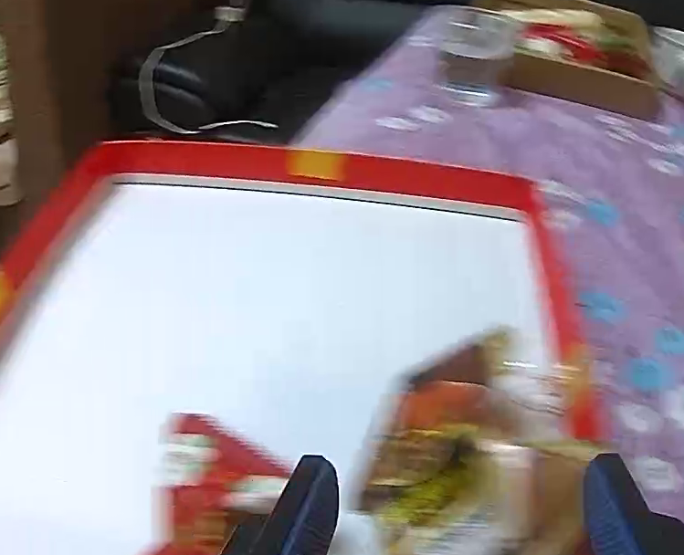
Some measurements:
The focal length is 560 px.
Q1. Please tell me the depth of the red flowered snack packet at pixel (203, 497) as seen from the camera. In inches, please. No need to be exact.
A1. 6

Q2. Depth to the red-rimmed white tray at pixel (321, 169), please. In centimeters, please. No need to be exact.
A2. 30

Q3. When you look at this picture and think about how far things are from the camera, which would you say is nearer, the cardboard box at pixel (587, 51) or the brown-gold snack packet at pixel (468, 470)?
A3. brown-gold snack packet

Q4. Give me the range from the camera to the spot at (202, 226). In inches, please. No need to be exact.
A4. 11

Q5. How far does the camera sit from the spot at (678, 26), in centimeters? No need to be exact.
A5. 121

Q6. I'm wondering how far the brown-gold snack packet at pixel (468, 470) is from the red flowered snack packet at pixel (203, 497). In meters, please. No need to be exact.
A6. 0.07

